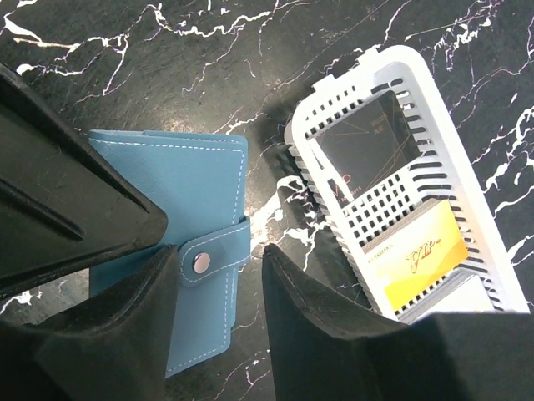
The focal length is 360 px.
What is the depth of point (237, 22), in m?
0.244
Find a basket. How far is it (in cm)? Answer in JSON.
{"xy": [437, 175], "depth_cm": 27.3}
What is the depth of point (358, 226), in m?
0.277
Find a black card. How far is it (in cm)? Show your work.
Position in the image: (369, 146)
Endpoints: (346, 116), (386, 177)
Size in the image = √((386 − 346)² + (177 − 116)²) = 73 px
Actual size ≈ 5.4 cm
Depth = focal length × actual size / size in the image = 360 × 5.4 / 73 = 26.6 cm
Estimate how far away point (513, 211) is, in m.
0.318
